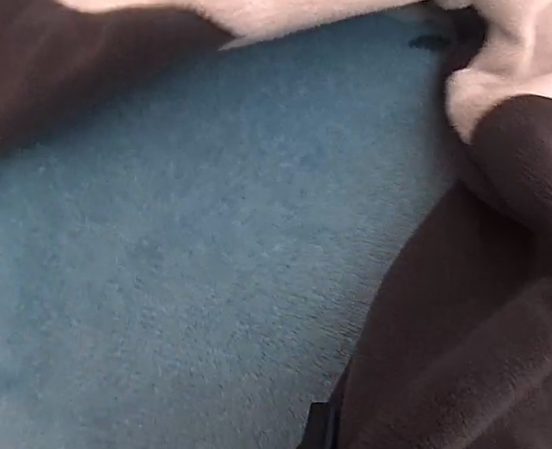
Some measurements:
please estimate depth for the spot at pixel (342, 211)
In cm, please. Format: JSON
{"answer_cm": 14.8}
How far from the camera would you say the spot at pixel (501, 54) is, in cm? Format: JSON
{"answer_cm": 14.1}
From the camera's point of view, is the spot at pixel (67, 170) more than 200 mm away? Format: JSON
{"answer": false}
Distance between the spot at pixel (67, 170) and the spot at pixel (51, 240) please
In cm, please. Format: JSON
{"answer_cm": 2.3}
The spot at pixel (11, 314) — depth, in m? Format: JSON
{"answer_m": 0.131}
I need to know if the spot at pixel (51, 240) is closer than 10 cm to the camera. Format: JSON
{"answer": false}
